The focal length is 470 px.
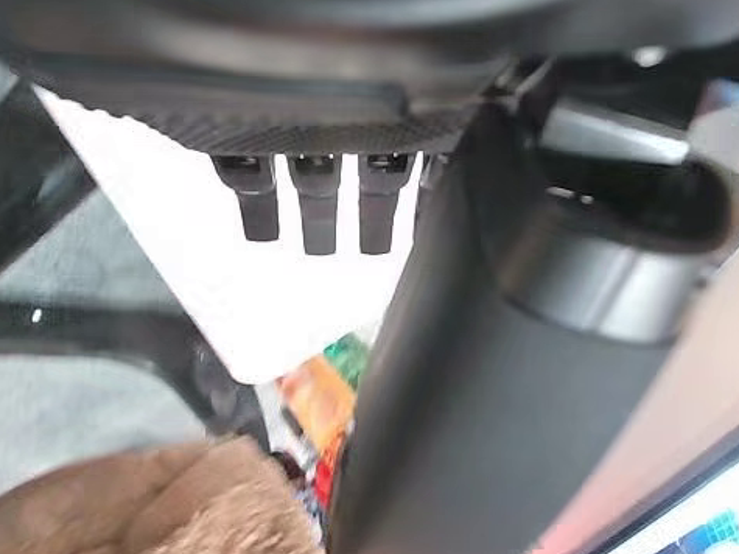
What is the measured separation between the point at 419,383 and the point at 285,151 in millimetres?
50

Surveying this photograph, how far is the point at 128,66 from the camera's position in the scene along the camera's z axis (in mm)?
52

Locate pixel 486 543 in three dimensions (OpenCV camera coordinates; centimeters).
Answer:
(1.7, 3.9, 6.9)

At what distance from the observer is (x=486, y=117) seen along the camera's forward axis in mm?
57

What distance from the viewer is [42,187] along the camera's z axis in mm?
257

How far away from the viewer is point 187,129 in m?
0.072

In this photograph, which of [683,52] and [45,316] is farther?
[45,316]

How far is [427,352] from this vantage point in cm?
5.7

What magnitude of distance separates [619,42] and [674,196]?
0.66 inches

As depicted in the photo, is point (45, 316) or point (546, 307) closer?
point (546, 307)

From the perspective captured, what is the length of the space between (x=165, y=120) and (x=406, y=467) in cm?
6.0

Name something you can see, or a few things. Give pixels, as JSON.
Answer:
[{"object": "cloth", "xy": [101, 539]}]

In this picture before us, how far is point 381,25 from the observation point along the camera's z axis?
47 millimetres

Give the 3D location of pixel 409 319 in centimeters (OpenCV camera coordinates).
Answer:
(0.5, 0.6, 6.0)

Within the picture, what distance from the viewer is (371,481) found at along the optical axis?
0.070 meters

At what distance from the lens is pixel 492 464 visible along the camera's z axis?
5.9 cm

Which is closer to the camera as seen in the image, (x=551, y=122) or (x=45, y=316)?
(x=551, y=122)

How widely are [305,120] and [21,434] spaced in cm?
98.9
